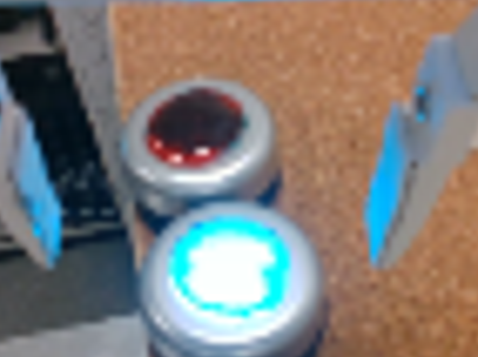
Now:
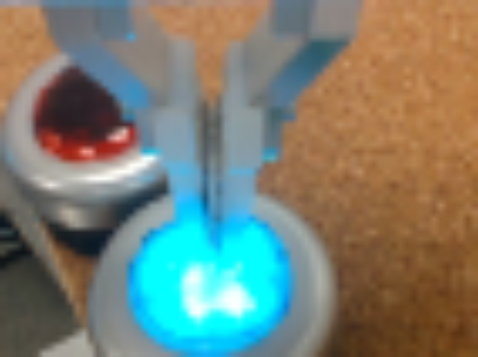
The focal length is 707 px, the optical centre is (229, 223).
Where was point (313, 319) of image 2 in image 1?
[294, 318]
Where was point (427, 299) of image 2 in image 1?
[396, 337]
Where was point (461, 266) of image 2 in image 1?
[431, 321]
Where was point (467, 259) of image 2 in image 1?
[438, 317]
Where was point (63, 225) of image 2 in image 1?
[147, 206]
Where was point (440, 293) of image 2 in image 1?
[408, 336]
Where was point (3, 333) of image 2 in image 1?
[80, 300]
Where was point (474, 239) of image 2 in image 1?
[449, 304]
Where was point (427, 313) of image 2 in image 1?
[392, 347]
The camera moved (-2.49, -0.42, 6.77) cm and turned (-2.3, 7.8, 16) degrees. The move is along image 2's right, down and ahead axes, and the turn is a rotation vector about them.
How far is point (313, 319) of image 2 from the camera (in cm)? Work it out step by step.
Same point in image 1: (294, 318)
Lens distortion: small
Corrected for the turn = (294, 318) rotated by (2.3, -7.8, -16) degrees = (218, 281)
Shift in x = 218 - 313 = -95 px
Pixels from centre = 218 - 229 = -11 px
Depth = (focal length · move right - pixels from centre · move ahead) / shift = (707 · (-2.49) - (-11) · 6.77) / (-95) = (-1760.43 - (-74.47)) / (-95) = -1685.96 / (-95) = 17.7 cm
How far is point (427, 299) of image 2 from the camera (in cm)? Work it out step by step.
Same point in image 1: (396, 337)
Lens distortion: small
Corrected for the turn = (396, 337) rotated by (2.3, -7.8, -16) degrees = (318, 270)
Shift in x = 318 - 427 = -109 px
Pixels from centre = 318 - 229 = 89 px
Depth = (focal length · move right - pixels from centre · move ahead) / shift = (707 · (-2.49) - 89 · 6.77) / (-109) = (-1760.43 - 602.53) / (-109) = -2362.96 / (-109) = 21.7 cm
